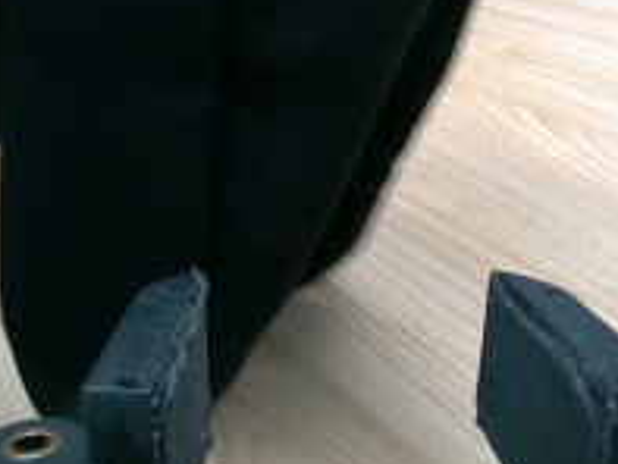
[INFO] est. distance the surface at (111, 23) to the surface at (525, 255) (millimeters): 208
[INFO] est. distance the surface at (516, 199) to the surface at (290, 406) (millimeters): 150
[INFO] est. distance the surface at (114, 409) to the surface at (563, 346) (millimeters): 52
